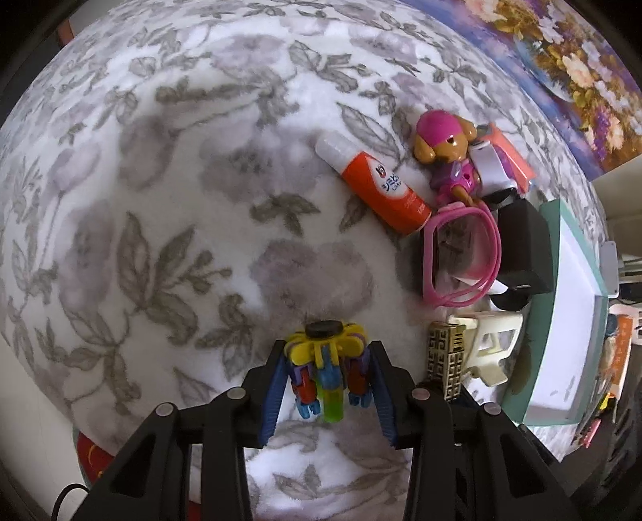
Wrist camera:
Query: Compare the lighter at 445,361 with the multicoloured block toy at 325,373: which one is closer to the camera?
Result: The multicoloured block toy
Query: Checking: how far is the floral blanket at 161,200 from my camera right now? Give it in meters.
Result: 0.110 meters
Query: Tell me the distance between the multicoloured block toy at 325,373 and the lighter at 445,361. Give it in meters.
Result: 0.073 meters
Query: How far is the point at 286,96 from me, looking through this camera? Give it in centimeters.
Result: 12.9 centimeters
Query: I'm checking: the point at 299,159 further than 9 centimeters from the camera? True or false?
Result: True
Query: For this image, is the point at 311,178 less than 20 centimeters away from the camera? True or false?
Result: True
